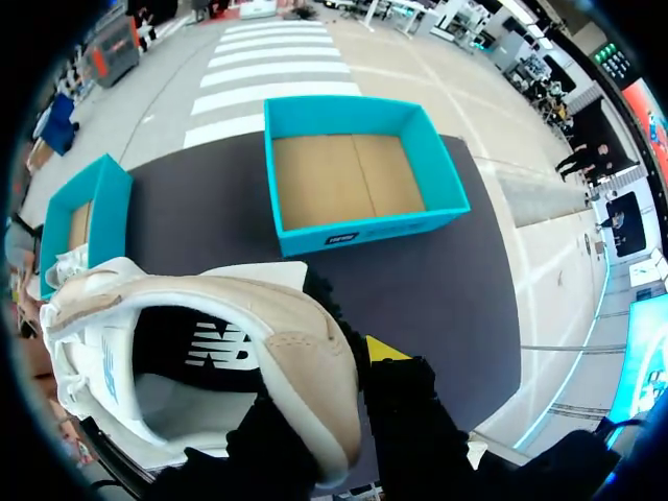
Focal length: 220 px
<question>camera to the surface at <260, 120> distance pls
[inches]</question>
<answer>Maybe 51.8 in.</answer>
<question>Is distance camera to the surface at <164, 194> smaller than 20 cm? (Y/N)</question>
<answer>N</answer>
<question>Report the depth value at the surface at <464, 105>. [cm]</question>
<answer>It's 205.3 cm away.</answer>
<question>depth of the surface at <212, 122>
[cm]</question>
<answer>121.6 cm.</answer>
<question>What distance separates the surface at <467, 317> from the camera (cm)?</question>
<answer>About 50.8 cm from the camera.</answer>
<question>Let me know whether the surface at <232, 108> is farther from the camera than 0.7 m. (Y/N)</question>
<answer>Y</answer>
